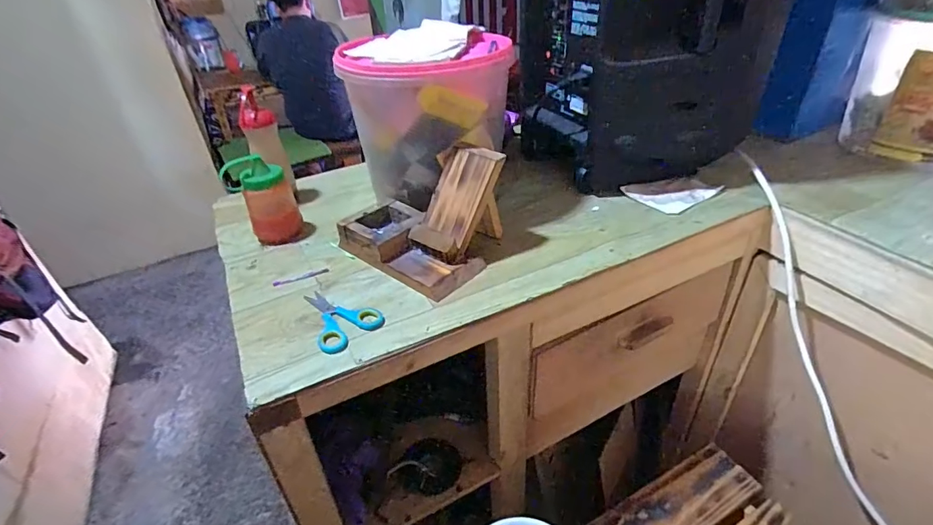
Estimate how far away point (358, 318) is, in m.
0.56
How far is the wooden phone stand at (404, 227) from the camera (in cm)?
64.5
